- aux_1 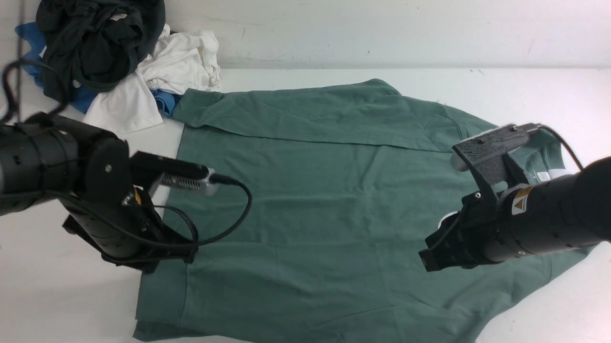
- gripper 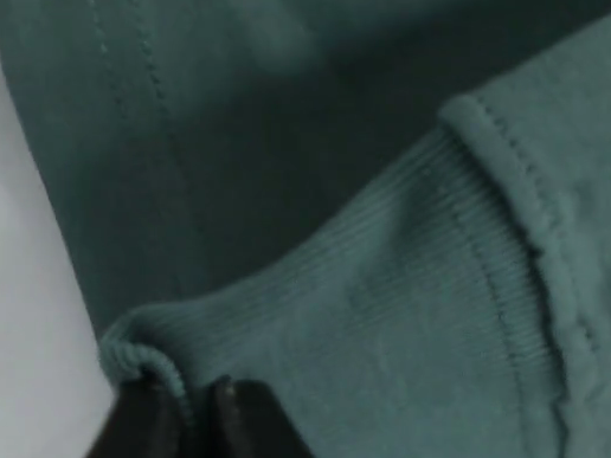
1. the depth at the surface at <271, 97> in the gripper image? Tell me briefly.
Close to 15.7 cm.
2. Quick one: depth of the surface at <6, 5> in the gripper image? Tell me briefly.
Roughly 15.5 cm.
